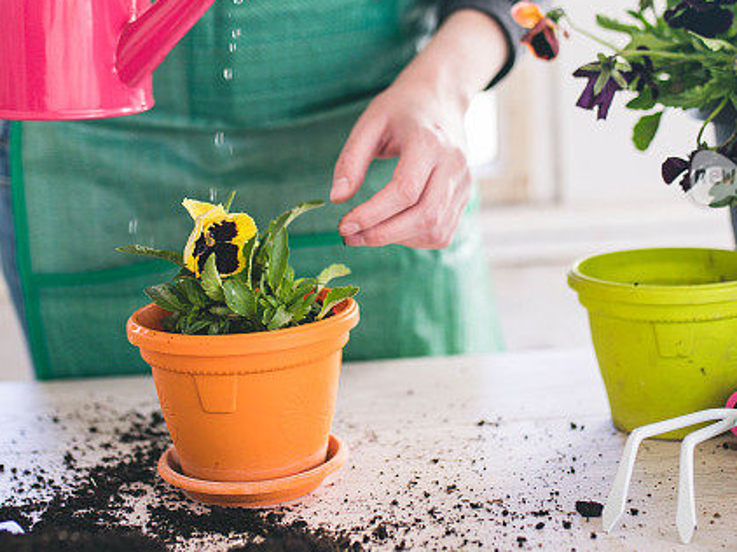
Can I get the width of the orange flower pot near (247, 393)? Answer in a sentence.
To fit around the orange flower pot near (247, 393), the fingers should spread 0.113 m.
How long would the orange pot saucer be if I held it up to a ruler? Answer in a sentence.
The actual length of the orange pot saucer is close to 0.111 m.
